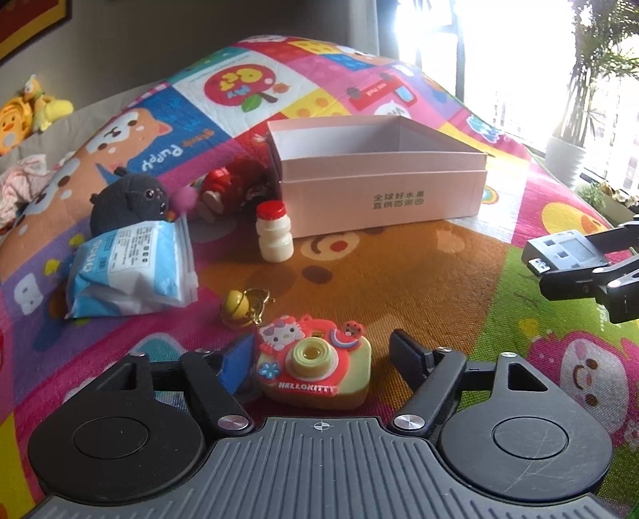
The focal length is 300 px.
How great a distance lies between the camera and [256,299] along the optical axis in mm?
198

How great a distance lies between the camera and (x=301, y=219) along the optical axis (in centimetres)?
23.7

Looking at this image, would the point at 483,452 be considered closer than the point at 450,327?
Yes

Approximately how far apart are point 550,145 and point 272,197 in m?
1.847

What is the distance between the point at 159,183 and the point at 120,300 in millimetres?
130

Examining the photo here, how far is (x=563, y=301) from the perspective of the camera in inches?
6.72

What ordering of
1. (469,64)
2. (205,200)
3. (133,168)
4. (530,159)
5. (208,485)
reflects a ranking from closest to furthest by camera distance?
(208,485), (205,200), (133,168), (530,159), (469,64)

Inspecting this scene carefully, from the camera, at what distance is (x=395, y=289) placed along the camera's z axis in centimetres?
20.0

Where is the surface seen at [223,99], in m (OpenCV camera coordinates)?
(-0.164, -0.275, 0.429)

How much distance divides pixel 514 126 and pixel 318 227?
291.1 cm

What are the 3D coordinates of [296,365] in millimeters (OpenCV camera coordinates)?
(-11, 45, 127)

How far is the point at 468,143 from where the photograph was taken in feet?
1.669

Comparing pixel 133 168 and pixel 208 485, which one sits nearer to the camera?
pixel 208 485

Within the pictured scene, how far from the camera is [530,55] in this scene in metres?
1.600

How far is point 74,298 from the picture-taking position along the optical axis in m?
0.163

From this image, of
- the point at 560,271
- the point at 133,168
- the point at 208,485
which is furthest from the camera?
the point at 133,168

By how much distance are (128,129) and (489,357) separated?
0.513m

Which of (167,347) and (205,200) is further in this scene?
(205,200)

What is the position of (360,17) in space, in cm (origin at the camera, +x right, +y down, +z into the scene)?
(11.1, -68.7, 62.0)

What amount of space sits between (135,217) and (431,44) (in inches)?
132.97

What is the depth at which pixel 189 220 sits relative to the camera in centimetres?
28.1

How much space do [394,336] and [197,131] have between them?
0.407m

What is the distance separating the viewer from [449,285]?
0.652 ft
